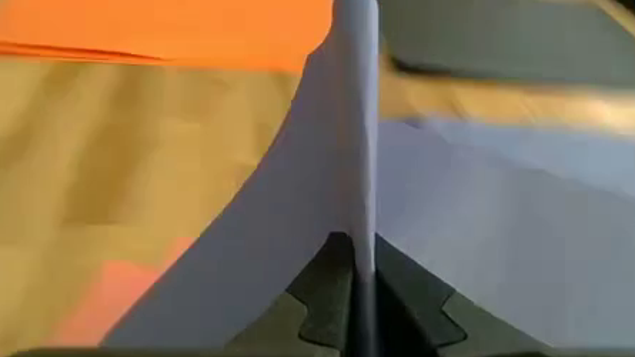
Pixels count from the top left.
> distance from camera to point [106, 303]?
[1] 11.7 centimetres [2] 20.0 centimetres
[2]
> distance from camera to point [124, 64]?
[1] 52.2 centimetres [2] 33.8 centimetres
[2]
> distance from camera to point [481, 240]?
[1] 26.2 centimetres [2] 44.0 centimetres
[1]
> distance from camera to point [187, 139]?
[1] 8.4 centimetres [2] 28.8 centimetres [3] 15.6 centimetres
[2]
